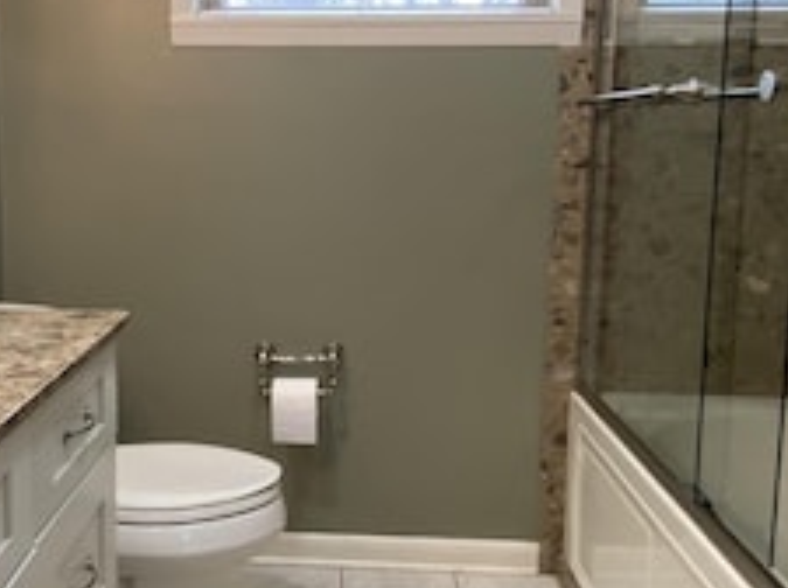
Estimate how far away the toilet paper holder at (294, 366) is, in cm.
245.9
